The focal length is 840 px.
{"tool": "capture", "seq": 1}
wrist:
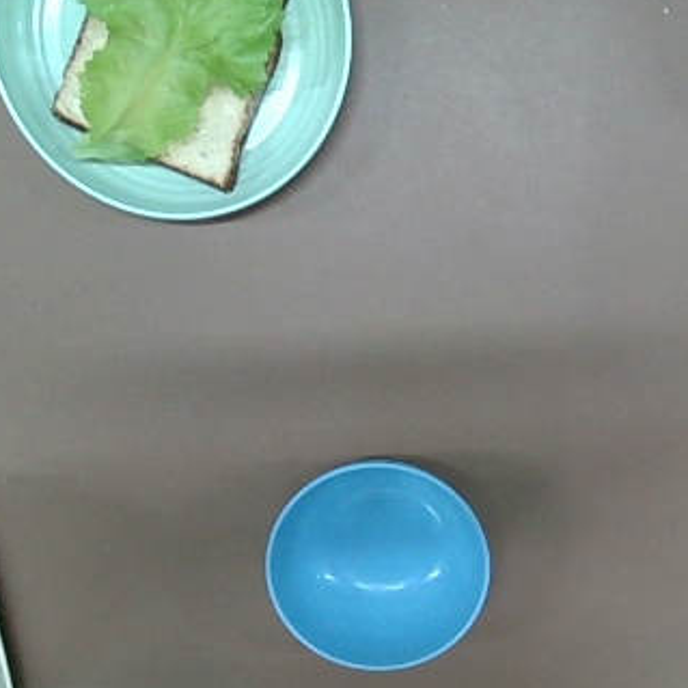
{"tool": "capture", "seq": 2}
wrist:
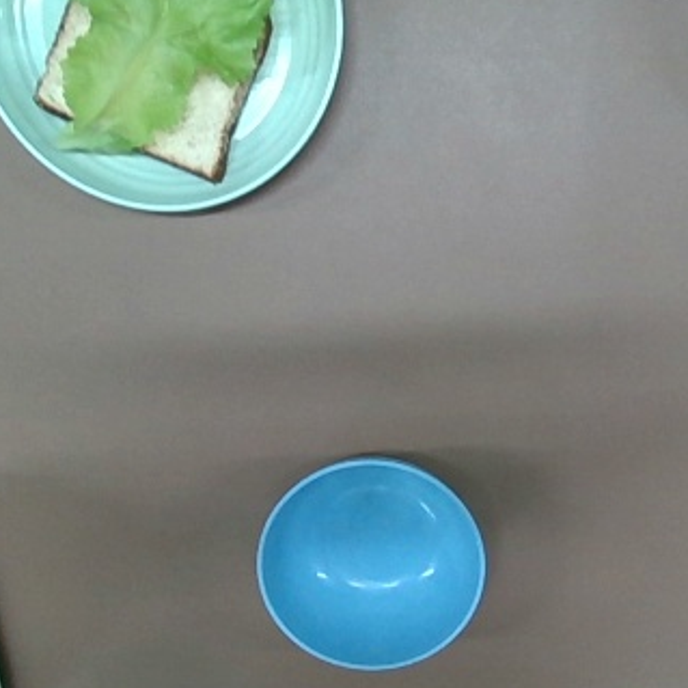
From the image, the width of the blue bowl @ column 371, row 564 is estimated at 13.7 centimetres.
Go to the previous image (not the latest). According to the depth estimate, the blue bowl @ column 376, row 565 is 55.2 centimetres from the camera.
